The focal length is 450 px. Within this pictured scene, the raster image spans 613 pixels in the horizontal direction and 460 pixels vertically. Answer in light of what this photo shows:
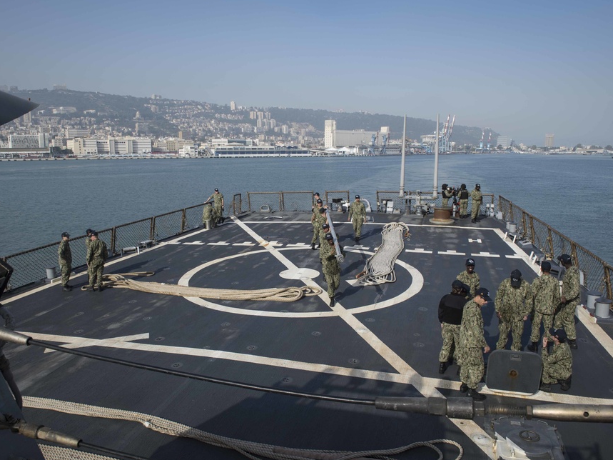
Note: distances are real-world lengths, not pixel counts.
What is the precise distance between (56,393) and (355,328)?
593 cm

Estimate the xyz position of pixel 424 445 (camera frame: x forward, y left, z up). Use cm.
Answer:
(607, -157, -285)

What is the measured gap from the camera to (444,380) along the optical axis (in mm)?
7872

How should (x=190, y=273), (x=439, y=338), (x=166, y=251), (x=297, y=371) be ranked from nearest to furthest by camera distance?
(x=297, y=371) < (x=439, y=338) < (x=190, y=273) < (x=166, y=251)

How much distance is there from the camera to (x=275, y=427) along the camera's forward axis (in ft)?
21.3

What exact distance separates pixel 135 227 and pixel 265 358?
35966 millimetres

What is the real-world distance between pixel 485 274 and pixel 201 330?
8.91 meters

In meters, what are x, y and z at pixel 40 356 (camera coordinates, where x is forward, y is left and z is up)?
(8.57, 5.17, -2.45)

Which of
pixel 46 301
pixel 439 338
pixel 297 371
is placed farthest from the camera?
pixel 46 301

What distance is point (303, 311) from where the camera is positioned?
438 inches

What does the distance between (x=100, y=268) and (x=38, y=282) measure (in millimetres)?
2468

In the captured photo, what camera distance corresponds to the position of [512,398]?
289 inches

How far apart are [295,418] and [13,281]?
57.7 ft

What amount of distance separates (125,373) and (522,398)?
6728 mm

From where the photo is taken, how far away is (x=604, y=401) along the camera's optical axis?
7.27 metres

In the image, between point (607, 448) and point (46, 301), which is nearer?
point (607, 448)

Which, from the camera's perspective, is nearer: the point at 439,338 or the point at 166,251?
the point at 439,338

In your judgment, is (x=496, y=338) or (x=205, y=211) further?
(x=205, y=211)

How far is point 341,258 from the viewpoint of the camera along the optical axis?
12614mm

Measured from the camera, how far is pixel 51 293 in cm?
1243

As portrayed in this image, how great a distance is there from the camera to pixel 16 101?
14.7 feet

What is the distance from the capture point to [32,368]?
26.4ft

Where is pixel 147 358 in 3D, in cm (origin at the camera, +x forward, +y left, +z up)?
(857, 306, -247)
